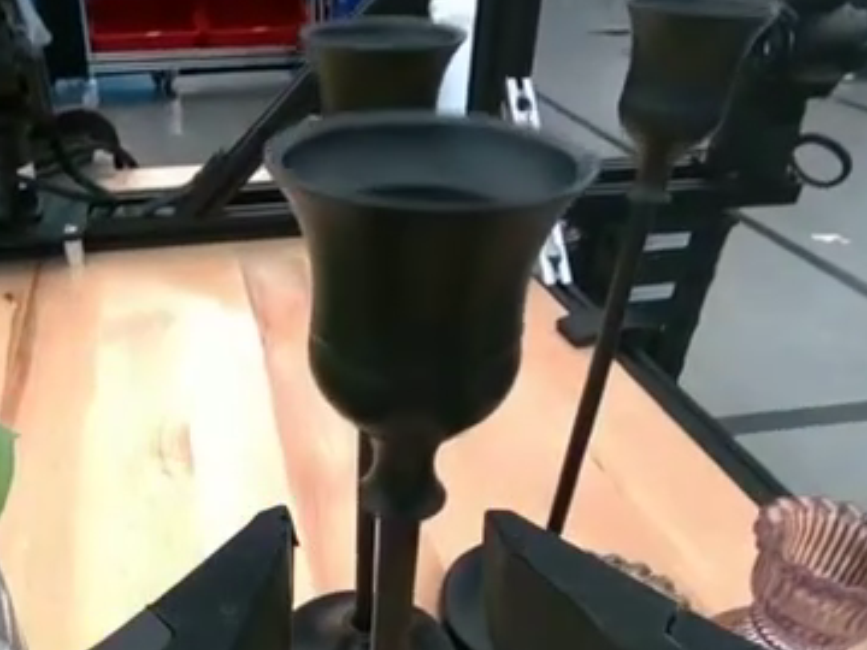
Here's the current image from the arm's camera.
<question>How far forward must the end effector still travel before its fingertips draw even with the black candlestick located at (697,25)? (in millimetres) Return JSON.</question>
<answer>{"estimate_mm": 86}</answer>
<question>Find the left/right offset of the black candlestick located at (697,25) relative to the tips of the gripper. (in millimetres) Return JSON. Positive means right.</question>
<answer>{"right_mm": 69}</answer>
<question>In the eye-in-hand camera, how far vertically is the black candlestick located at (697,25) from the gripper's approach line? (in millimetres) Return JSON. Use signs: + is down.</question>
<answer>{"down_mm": -78}</answer>
